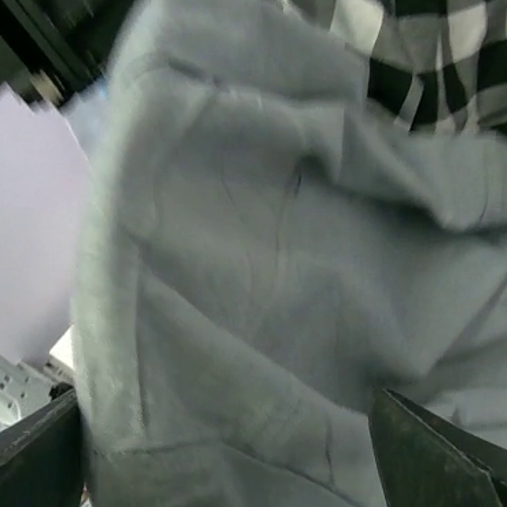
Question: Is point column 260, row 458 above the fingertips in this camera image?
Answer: No.

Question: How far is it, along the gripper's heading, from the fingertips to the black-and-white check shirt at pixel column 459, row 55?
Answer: Close to 364 millimeters.

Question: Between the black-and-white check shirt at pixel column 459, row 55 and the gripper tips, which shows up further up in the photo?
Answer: In the photo, the black-and-white check shirt at pixel column 459, row 55 appears further up.

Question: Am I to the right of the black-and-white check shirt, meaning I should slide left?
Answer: No.

